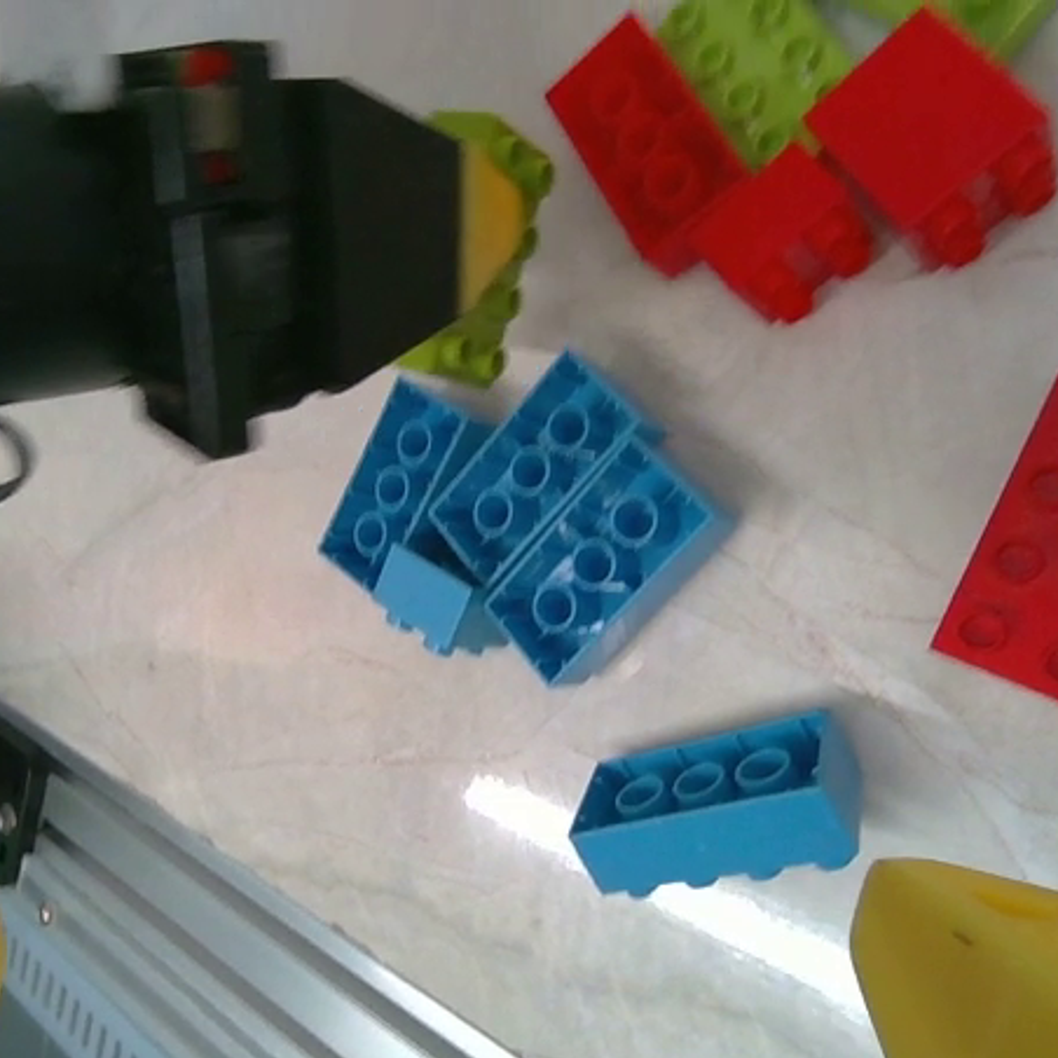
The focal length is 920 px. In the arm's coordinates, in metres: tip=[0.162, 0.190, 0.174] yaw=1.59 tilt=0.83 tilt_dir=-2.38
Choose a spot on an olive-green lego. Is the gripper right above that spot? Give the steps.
Olive-green lego: pixel (759, 59)
Spot straight below the gripper: (789, 779)
Error right in the image ≈ -0.001 m
Error up in the image ≈ 0.180 m
Image right, in the arm's axes = (cos(yaw), sin(yaw)) = (cos(1.59), sin(1.59)) = (-0.019, 1.000)
Image up, in the arm's axes = (-sin(yaw), cos(yaw)) = (-1.000, -0.019)
Move = error right × image right + error up × image up = -0.001 × (-0.019, 1.000) + 0.180 × (-1.000, -0.019) = (-0.180, -0.004) m
New position = tip + move = (0.162, 0.190) + (-0.180, -0.004) = (-0.018, 0.186) m
Length of the move = √((-0.180)² + (-0.004)²) = 0.180 m
Lined up (within 0.02 m)? 0.180 ≥ 0.02, so no
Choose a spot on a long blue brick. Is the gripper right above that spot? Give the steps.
Long blue brick: pixel (422, 443)
Spot straight below the gripper: (789, 779)
Error right in the image ≈ -0.107 m
Error up in the image ≈ 0.095 m
Image right, in the arm's axes = (cos(yaw), sin(yaw)) = (cos(1.59), sin(1.59)) = (-0.019, 1.000)
Image up, in the arm's axes = (-sin(yaw), cos(yaw)) = (-1.000, -0.019)
Move = error right × image right + error up × image up = -0.107 × (-0.019, 1.000) + 0.095 × (-1.000, -0.019) = (-0.093, -0.109) m
New position = tip + move = (0.162, 0.190) + (-0.093, -0.109) = (0.069, 0.081) m
Length of the move = √((-0.093)² + (-0.109)²) = 0.143 m
Lined up (within 0.02 m)? 0.143 ≥ 0.02, so no
